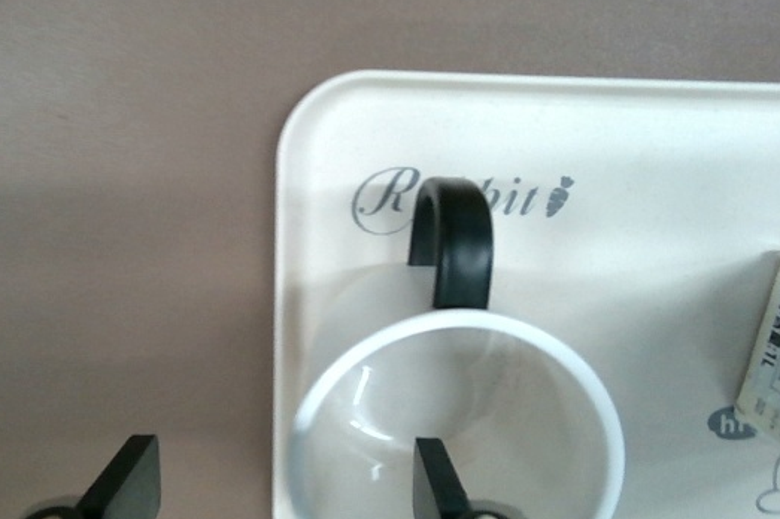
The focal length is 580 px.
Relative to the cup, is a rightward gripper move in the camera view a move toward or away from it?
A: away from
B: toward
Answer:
B: toward
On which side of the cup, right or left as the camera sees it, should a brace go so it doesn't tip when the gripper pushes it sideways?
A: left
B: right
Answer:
B: right
